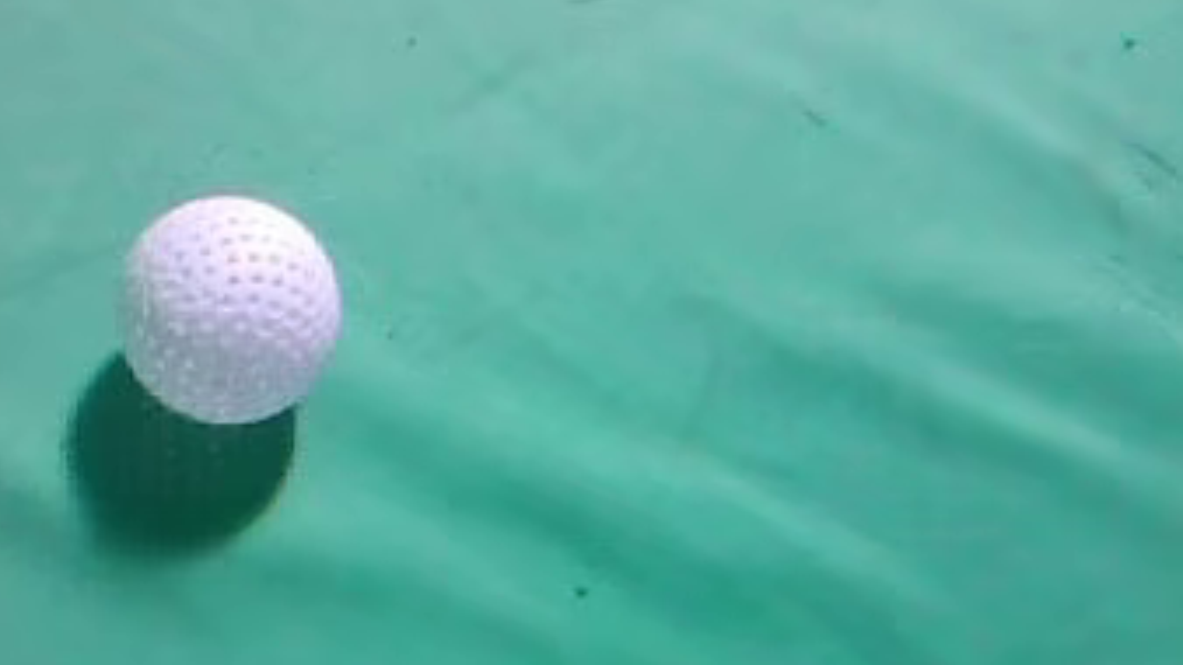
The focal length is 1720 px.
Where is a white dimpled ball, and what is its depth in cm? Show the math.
Location: (225, 281)
Opposite edges: (232, 197), (232, 421)
Apparent size = 421 - 197 = 224 px
Real size ≈ 3.8 cm
Distance from the camera = focal length · real size / apparent size = 1720 · 3.8 / 224 = 29.2 cm
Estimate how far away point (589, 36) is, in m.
0.376
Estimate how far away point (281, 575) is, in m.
0.313
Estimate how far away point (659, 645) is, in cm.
32.4
